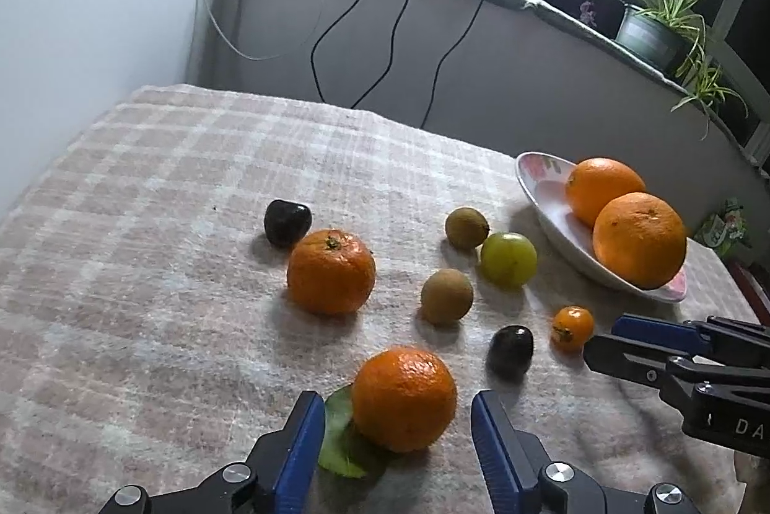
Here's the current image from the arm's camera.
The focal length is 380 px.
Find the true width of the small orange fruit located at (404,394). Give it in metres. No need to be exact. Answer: 0.04 metres
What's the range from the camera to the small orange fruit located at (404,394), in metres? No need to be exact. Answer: 0.12 metres
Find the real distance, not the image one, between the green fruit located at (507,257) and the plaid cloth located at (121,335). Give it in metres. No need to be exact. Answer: 0.20 metres
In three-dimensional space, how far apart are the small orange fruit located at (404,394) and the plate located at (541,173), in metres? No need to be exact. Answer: 0.27 metres
